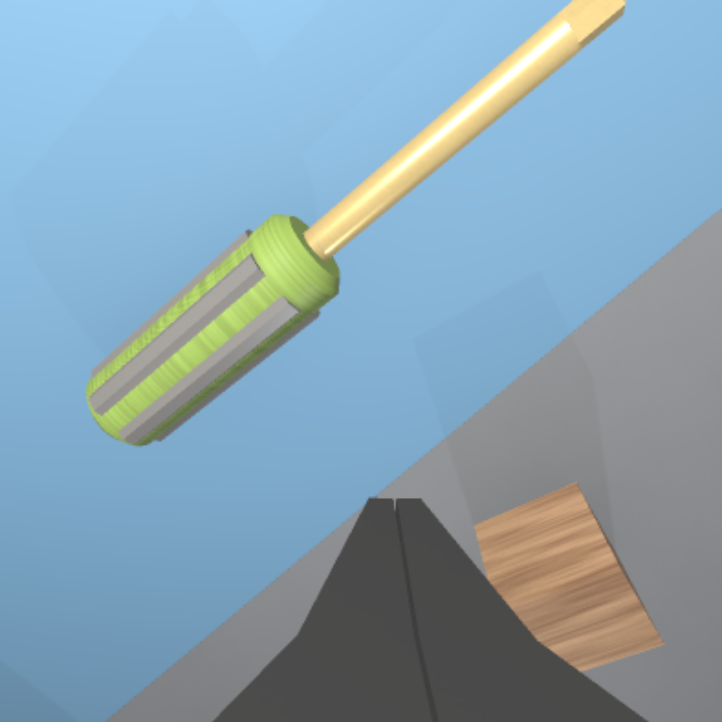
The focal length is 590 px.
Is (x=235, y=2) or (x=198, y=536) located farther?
(x=198, y=536)

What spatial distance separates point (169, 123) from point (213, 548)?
13.4 cm

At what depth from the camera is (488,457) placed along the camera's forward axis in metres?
0.181

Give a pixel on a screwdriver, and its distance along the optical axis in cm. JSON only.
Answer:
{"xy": [297, 261], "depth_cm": 12.8}

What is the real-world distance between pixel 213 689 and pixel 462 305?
0.187 metres

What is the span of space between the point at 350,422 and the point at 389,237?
0.056 metres

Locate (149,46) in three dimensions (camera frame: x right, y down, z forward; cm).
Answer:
(-4.7, -6.9, 12.9)

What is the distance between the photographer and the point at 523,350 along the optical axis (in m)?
0.165

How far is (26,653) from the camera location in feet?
0.733

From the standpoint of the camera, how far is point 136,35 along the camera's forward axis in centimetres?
12.8

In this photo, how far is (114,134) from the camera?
137 millimetres

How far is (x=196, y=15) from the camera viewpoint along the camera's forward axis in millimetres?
127

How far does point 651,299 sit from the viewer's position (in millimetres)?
159

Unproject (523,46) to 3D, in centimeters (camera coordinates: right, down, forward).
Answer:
(3.1, -6.1, 11.9)

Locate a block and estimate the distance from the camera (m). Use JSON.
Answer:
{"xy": [565, 579], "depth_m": 0.161}

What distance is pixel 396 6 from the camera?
0.127 m

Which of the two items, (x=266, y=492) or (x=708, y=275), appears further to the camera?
(x=266, y=492)

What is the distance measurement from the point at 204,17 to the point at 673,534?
199mm

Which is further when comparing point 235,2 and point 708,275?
point 708,275
